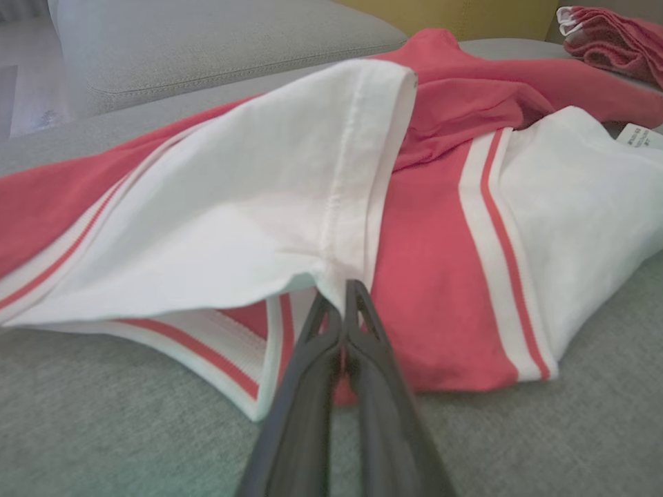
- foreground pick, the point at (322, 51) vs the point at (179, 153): The point at (179, 153)
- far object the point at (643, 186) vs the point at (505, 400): The point at (643, 186)
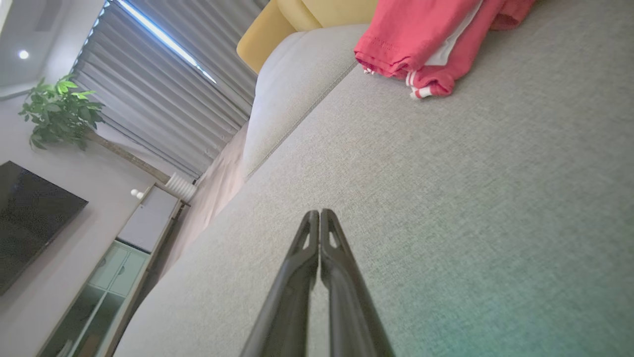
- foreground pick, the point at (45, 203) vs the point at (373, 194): The point at (373, 194)
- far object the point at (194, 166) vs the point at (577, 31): The point at (194, 166)
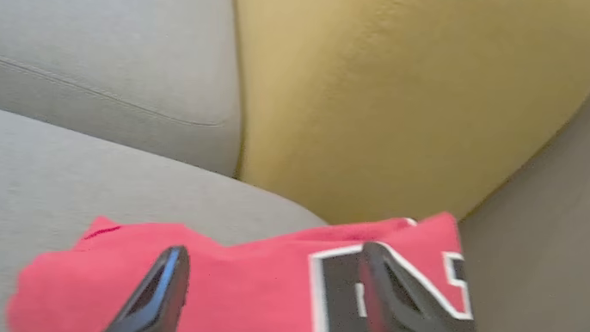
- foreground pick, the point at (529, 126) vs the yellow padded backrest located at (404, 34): The yellow padded backrest located at (404, 34)
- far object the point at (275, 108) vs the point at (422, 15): The point at (275, 108)
